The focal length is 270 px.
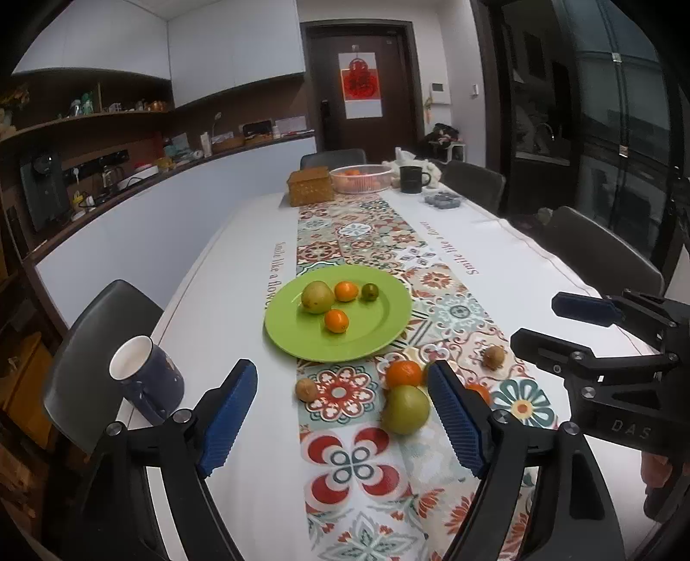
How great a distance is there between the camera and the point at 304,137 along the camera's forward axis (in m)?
1.697

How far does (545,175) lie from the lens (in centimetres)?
165.5

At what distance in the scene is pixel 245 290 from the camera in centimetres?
49.8

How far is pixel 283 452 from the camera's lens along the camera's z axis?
0.777 feet

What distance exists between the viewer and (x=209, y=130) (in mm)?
1712

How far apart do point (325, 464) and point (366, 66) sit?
2667 mm

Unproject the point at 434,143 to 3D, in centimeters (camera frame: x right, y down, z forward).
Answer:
(77.8, -125.2, 187.2)

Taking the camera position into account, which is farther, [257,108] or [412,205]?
[257,108]

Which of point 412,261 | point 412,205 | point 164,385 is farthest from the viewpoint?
point 412,205

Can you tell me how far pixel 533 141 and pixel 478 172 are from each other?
2217 millimetres

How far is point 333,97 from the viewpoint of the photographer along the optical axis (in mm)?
1874

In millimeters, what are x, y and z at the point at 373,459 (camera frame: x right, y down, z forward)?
(31, 163, 223)

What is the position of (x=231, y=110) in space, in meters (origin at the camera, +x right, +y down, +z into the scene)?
(-0.904, -1.502, 1.657)

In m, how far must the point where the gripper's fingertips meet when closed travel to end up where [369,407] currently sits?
0.173

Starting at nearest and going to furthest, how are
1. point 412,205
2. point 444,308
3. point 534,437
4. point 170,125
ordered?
point 534,437, point 444,308, point 412,205, point 170,125

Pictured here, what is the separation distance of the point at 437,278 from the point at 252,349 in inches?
13.11

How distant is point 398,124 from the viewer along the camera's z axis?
2.072 meters

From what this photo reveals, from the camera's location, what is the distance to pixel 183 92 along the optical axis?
127.5cm

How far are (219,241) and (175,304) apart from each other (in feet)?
1.048

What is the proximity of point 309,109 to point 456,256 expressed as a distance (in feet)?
6.427

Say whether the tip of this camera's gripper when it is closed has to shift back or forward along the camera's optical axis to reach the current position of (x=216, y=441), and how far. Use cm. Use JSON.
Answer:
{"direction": "back", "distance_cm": 5.9}

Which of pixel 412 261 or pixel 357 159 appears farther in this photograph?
pixel 357 159

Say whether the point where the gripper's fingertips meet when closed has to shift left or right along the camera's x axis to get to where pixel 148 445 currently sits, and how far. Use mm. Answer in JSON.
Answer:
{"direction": "left", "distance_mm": 64}

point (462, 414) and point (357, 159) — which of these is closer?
point (462, 414)

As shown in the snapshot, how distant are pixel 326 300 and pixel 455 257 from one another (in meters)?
0.299

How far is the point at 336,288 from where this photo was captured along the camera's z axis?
412 mm

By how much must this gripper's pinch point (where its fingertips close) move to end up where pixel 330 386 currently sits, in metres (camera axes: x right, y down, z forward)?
(-0.013, 0.077, 0.172)
